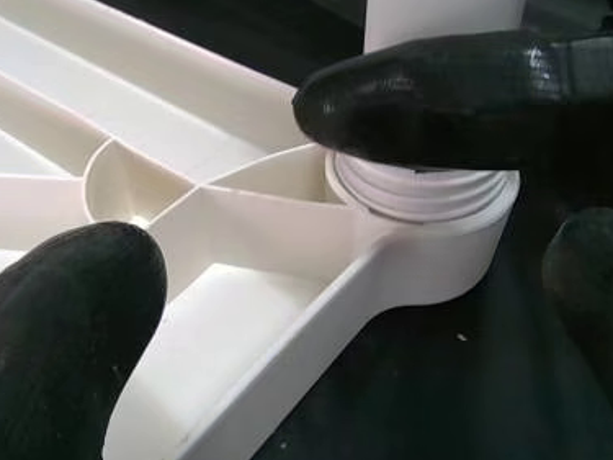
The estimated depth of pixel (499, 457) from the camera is 16.5 cm.
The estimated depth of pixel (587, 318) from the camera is 8.8 cm.
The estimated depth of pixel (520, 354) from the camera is 18.5 cm.
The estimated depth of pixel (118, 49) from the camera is 25.4 cm.
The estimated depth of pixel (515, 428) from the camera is 17.1 cm.
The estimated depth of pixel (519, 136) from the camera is 11.8 cm.
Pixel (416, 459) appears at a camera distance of 16.5 cm.
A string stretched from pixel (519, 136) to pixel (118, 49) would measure 18.3 cm.
